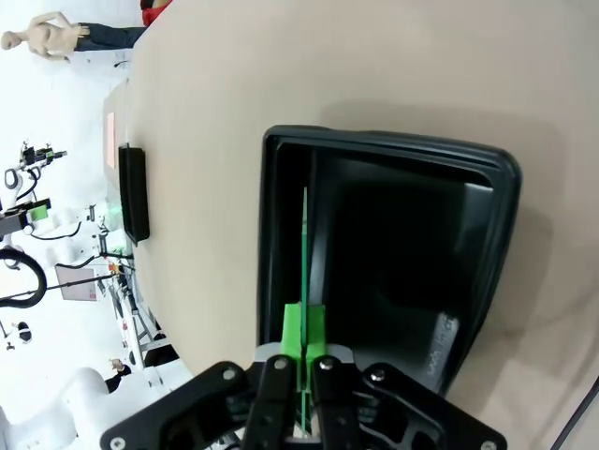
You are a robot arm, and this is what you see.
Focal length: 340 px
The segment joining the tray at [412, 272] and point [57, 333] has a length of 344.8 cm.
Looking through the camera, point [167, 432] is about 7.4 cm away.
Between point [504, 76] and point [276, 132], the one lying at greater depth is point [276, 132].
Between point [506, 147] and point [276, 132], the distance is 11.5 cm.
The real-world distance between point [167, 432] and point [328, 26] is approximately 21.4 cm.
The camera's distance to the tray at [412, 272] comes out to 15.8 cm.
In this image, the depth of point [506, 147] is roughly 11.4 cm.
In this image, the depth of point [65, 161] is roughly 245.3 cm.
